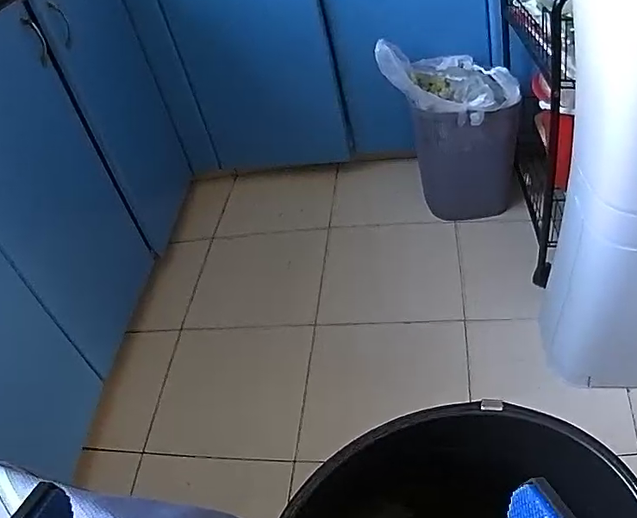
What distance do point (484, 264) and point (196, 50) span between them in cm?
84.6

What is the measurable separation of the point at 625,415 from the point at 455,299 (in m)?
0.411

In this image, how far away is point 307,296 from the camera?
3.709 feet

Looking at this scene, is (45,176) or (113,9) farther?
(113,9)

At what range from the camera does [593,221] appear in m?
0.668

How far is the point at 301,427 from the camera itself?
0.899 m

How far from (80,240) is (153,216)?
0.304 meters

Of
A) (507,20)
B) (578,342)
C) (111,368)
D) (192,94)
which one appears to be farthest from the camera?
(192,94)

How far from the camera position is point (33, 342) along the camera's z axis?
0.803 m

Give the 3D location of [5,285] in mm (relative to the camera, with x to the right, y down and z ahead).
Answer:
(-500, 27, 750)

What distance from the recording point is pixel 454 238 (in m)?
1.179

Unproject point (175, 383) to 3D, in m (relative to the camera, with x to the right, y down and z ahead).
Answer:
(-0.286, 0.245, 1.015)

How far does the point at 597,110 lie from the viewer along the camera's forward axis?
58.5cm

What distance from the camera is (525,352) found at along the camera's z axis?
3.044 ft

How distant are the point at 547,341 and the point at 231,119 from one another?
0.945 m

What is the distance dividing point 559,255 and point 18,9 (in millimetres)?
1035

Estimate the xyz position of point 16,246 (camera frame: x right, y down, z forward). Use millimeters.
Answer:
(-497, -37, 784)

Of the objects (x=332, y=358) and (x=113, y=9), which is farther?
(x=113, y=9)

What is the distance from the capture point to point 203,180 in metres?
1.544

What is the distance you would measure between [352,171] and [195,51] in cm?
52.5

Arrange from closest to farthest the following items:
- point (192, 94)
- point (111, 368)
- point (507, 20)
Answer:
point (507, 20), point (111, 368), point (192, 94)

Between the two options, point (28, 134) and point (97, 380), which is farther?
point (97, 380)

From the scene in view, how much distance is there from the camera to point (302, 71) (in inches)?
49.25
